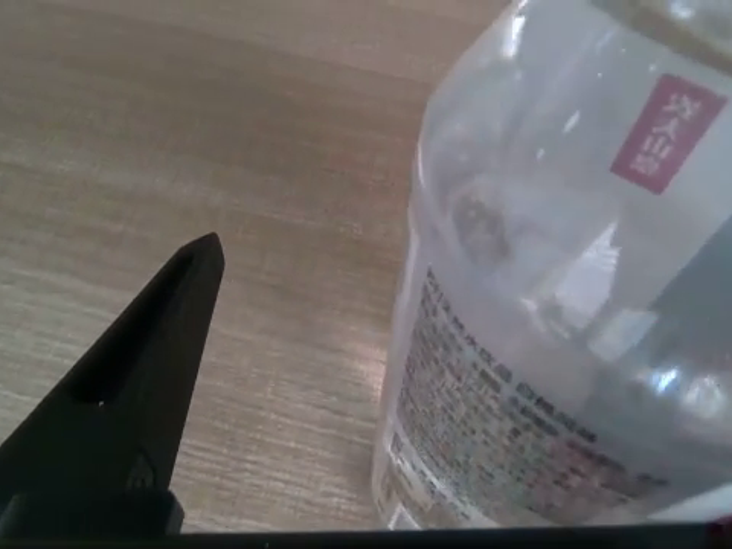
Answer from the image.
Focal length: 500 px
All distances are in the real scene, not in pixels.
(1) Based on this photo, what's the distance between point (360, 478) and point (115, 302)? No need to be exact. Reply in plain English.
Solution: Around 0.12m.
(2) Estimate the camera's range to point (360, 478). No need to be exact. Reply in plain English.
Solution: 0.18m from the camera.
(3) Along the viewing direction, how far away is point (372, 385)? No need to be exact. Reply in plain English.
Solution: 0.20m or so.
